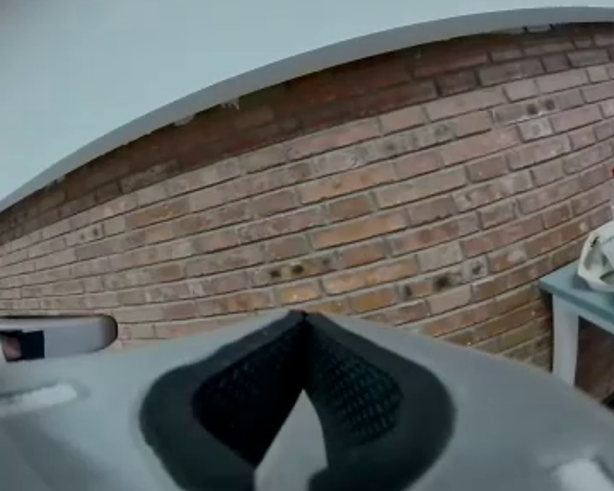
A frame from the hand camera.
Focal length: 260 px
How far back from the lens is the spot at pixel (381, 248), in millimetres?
625 millimetres

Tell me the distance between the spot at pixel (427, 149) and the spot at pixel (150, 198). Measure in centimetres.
78.0 centimetres

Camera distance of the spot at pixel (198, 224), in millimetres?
680 millimetres

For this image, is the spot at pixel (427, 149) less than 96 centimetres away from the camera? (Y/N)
Y

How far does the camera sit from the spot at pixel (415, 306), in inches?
25.2 inches

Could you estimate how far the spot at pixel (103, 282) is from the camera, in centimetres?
77.3 centimetres

